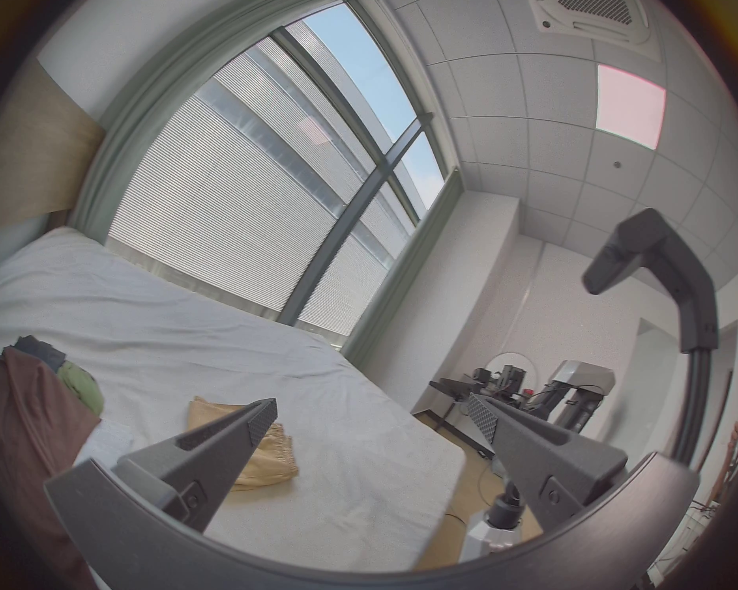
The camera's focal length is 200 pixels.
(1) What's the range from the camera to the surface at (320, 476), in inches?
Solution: 16.2 in.
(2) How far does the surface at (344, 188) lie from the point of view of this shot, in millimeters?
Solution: 1599 mm.
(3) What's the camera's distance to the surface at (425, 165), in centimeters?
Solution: 214.3 cm.
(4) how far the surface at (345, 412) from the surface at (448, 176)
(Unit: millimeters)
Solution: 2798 mm.
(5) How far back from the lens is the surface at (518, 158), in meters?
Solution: 1.635 m.
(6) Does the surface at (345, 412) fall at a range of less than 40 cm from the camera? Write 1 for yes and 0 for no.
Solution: 0
